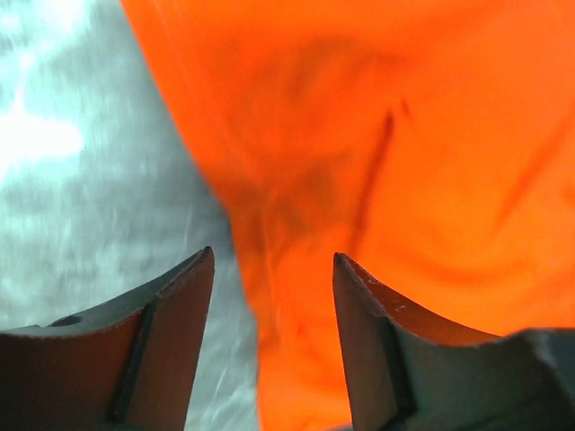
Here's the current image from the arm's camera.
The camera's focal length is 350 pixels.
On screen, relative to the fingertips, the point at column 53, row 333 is lower.
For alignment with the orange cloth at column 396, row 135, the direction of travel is right.
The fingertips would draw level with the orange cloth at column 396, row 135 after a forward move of 63 millimetres.
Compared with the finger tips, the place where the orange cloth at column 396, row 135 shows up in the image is higher.
